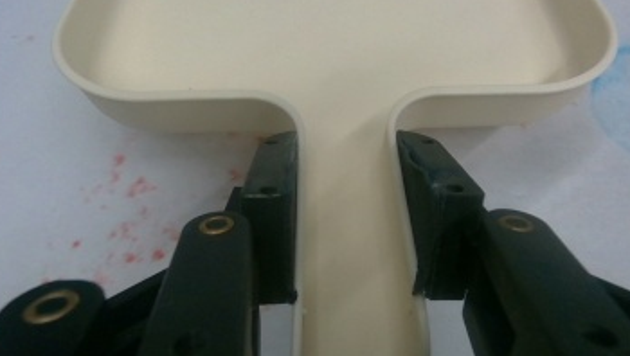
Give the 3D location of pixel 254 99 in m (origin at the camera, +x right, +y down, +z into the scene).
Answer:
(-0.015, -0.020, 0.101)

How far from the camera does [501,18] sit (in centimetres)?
14.5

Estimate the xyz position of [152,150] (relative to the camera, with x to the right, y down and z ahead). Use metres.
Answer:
(-0.063, -0.011, 0.153)

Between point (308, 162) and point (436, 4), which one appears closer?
point (308, 162)

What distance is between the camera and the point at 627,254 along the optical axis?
0.135 metres

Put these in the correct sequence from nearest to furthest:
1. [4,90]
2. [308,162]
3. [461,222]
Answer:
[461,222], [308,162], [4,90]

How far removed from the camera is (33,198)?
14.9 cm

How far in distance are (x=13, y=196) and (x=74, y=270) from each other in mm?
39

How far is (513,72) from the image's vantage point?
133 millimetres

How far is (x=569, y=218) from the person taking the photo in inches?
5.49

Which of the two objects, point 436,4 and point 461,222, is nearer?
point 461,222

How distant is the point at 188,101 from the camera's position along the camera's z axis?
101 millimetres

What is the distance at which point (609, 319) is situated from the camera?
0.159 ft

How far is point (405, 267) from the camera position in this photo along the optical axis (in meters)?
0.092

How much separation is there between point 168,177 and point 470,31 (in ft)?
0.409

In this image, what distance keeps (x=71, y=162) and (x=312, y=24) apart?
0.106 m

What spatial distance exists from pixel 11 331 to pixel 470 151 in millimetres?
142

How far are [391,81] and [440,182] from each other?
6.5 cm

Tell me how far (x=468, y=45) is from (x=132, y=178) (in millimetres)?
133

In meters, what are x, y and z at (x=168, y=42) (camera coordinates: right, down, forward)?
(-0.053, -0.049, 0.144)

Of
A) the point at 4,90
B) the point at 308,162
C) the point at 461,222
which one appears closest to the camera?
the point at 461,222

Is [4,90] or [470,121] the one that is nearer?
[470,121]

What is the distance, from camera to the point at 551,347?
4.6cm
